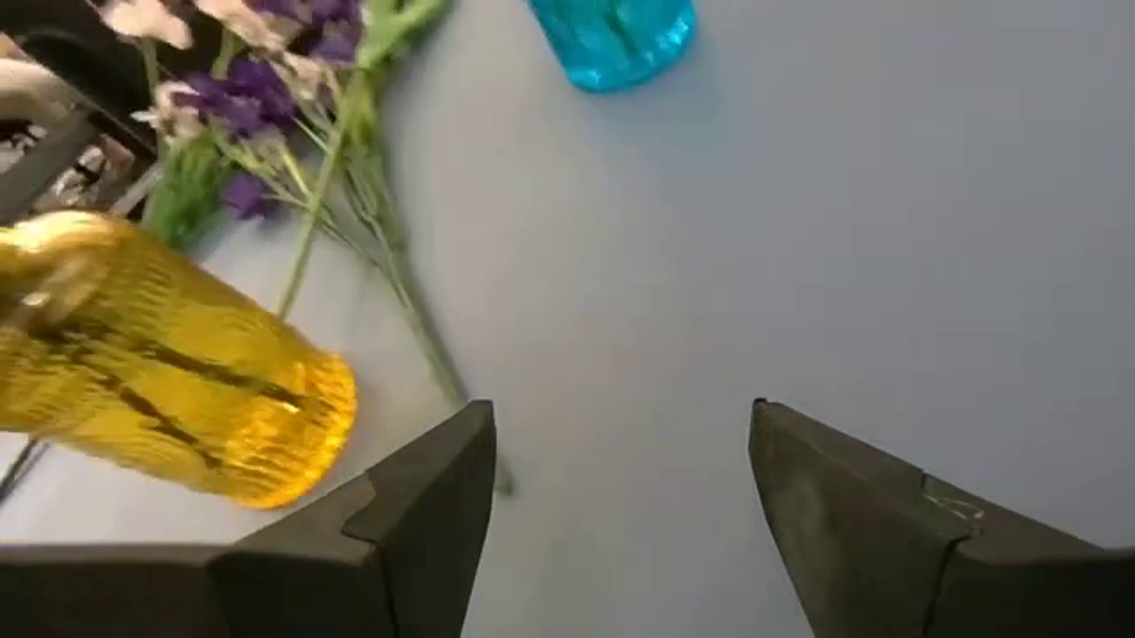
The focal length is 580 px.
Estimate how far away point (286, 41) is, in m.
0.358
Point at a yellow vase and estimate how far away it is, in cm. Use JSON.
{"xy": [178, 390], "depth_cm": 15.9}
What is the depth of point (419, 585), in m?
0.068
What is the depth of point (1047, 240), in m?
0.139
